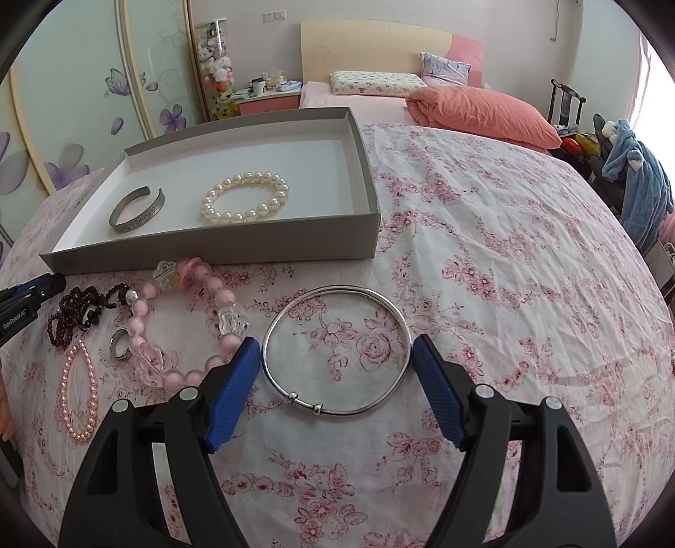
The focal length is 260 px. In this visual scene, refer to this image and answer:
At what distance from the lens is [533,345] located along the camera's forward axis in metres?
0.115

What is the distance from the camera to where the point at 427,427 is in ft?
0.312

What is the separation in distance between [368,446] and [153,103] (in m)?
1.848

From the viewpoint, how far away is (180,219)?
182mm

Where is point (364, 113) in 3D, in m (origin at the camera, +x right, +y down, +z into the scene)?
(0.136, -0.812, 1.134)

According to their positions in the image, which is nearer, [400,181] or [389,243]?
[389,243]

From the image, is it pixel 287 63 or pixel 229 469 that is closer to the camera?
pixel 229 469

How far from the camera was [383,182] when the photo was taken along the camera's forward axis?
20.7 centimetres

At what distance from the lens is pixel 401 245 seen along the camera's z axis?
0.529 ft

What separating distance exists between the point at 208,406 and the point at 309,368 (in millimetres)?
55

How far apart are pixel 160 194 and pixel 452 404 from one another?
0.867 feet

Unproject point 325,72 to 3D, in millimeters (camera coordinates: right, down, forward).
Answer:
(-90, -1520, 1531)

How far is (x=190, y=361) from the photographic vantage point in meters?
0.114

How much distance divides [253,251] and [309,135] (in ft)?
0.625

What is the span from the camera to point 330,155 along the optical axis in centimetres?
23.5

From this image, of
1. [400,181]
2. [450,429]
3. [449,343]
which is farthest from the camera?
[400,181]

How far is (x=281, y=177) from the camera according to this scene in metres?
0.212

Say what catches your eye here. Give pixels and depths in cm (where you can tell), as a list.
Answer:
- silver cuff (136,210): 19.8 cm
- white pearl bracelet (246,197)
- grey tray (211,253): 14.1 cm
- ring (120,342)
- orange duvet (481,114): 78.9 cm
- floral cloth (506,274): 14.6 cm
